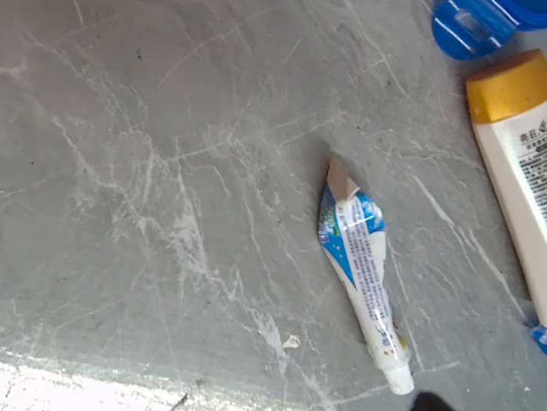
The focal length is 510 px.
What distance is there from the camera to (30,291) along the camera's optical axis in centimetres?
19.1

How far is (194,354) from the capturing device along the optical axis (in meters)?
0.224

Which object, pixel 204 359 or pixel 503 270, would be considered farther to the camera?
pixel 503 270

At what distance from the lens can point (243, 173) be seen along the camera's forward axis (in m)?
0.220

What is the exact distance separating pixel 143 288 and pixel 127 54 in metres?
0.089

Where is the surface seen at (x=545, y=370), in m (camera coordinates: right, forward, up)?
(0.133, 0.308, -0.075)

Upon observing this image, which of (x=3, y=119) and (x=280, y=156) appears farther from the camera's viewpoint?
(x=280, y=156)

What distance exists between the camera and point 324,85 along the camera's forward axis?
0.751 feet

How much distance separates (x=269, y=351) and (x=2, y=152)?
138 millimetres

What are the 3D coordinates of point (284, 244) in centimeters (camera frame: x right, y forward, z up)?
(0.2, 23.3, -1.5)

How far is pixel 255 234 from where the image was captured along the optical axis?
227mm

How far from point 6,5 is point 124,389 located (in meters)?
0.150

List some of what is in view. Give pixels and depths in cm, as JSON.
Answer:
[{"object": "loose bottles", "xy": [542, 189], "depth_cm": 25.4}, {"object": "toothpaste tube", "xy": [361, 270], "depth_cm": 23.0}]

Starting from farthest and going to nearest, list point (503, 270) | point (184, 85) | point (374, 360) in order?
point (503, 270) > point (374, 360) > point (184, 85)

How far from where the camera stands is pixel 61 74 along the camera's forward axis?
0.182m

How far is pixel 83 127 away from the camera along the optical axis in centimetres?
18.9

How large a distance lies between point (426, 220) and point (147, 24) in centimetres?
15.5

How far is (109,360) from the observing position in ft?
0.685
